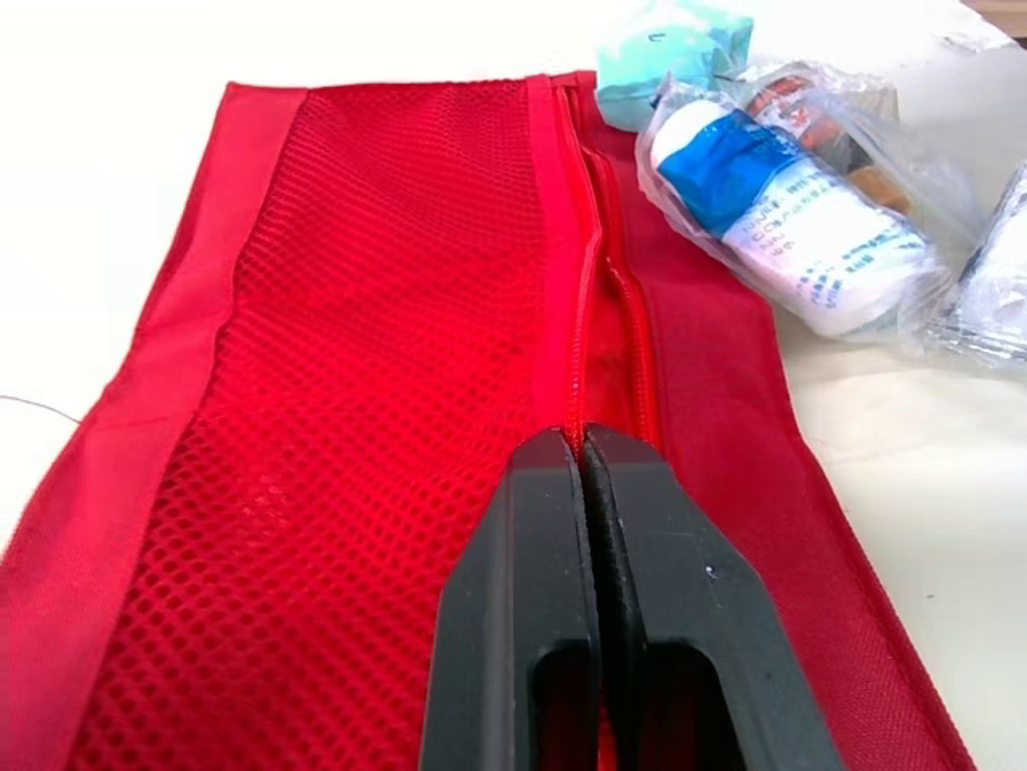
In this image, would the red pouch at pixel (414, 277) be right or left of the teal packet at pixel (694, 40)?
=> Left.
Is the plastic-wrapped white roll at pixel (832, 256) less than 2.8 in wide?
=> Yes.
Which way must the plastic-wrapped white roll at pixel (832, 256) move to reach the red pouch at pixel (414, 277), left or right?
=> Left.
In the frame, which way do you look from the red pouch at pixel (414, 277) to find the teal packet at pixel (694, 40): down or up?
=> Up.
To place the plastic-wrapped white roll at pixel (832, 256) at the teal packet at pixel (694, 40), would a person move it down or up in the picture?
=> Up.
